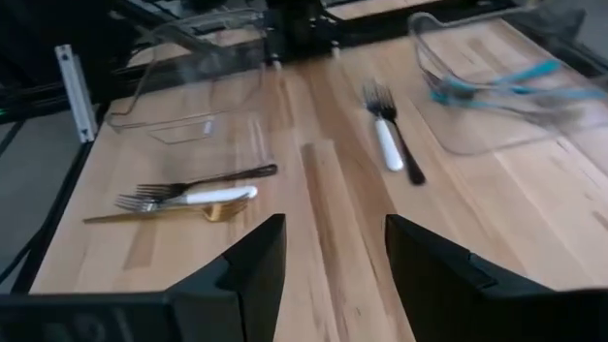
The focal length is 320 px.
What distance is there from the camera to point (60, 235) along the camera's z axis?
384mm

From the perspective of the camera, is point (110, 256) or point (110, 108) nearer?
point (110, 256)

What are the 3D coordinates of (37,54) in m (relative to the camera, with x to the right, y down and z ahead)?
(-1.770, -0.773, 2.102)

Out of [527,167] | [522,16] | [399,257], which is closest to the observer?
[399,257]

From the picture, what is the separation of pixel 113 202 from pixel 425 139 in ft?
1.34

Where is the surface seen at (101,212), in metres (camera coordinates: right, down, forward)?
(-0.256, 0.053, 0.398)

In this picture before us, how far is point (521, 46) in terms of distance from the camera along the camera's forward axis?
0.49 metres

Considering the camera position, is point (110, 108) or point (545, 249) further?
point (110, 108)

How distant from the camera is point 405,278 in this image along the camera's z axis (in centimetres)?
8.7

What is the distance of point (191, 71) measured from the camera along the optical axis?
0.56m

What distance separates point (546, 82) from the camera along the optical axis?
0.43m

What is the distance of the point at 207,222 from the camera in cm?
36.5

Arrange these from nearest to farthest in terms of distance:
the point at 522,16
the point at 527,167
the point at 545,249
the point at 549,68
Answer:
the point at 545,249
the point at 527,167
the point at 549,68
the point at 522,16

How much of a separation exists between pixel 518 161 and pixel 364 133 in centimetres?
18.3

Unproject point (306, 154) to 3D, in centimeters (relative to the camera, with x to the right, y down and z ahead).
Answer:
(0.4, -2.2, 41.2)

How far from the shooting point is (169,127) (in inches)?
19.51

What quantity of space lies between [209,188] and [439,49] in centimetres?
43.4

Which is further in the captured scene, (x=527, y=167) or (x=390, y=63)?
(x=390, y=63)

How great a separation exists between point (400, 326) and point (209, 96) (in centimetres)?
44.7

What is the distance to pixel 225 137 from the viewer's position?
460mm

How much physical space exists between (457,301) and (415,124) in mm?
383

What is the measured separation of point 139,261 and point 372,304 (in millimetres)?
251

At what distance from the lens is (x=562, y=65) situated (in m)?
0.44
